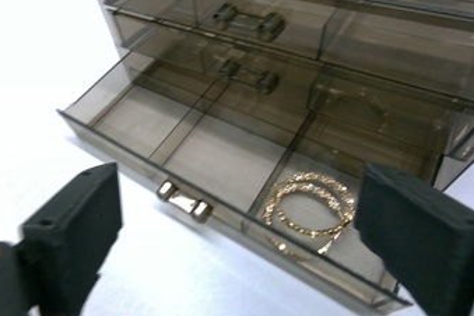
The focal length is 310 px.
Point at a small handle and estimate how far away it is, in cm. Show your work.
Position in the image: (171, 195)
Endpoints: (159, 187), (209, 216)
Span in pixels = √((209 - 159)² + (216 - 187)²) = 58 px
Actual span ≈ 3.4 cm
Distance = focal length × actual span / span in pixels = 310 × 3.4 / 58 = 18.2 cm
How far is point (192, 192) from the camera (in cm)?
16.9
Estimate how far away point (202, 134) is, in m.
0.221
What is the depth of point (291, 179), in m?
0.191
